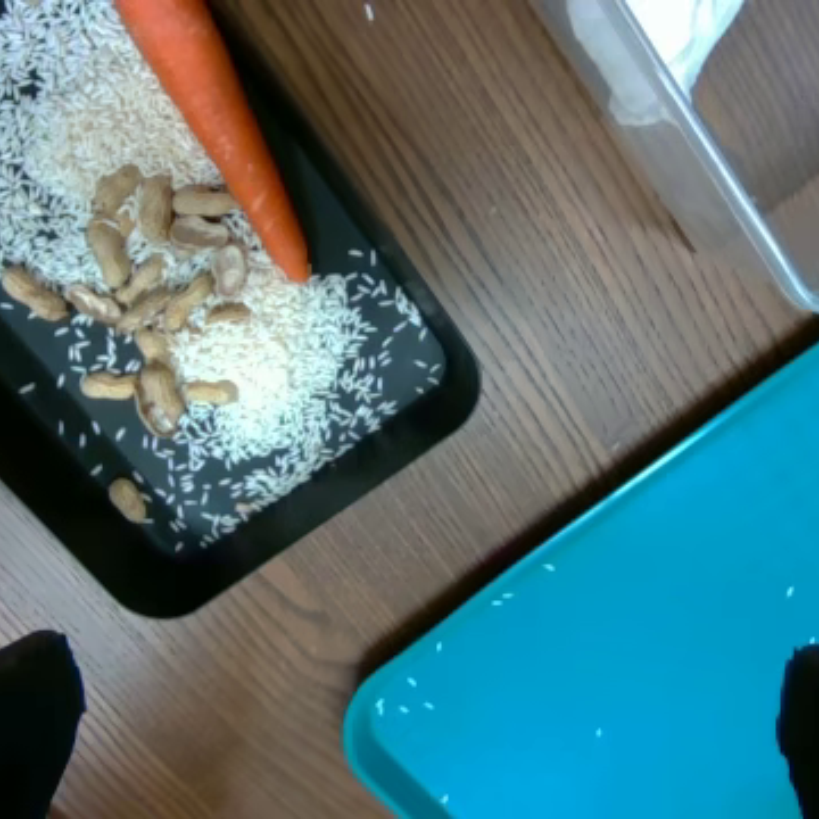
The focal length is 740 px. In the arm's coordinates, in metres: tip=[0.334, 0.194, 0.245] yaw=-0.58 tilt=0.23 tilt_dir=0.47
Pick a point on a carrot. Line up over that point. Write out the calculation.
Carrot: at (219, 126)
Where the gripper would land: (367, 342)
Gap right in the picture ≈ -0.057 m
Gap up in the picture ≈ 0.088 m
Picture right, in the arm's axes = (cos(yaw), sin(yaw)) = (cos(-0.58), sin(-0.58)) = (0.836, -0.548)
Picture up, in the arm's axes = (-sin(yaw), cos(yaw)) = (0.548, 0.836)
Move = gap right × picture right + gap up × picture up = -0.057 × (0.836, -0.548) + 0.088 × (0.548, 0.836) = (0.001, 0.105) m
Target = tip + move = (0.334, 0.194) + (0.001, 0.105) = (0.335, 0.299) m
Distance to move = √(0.001² + 0.105²) = 0.105 m
Lined up already (within 0.02 m)? 0.105 ≥ 0.02, so no
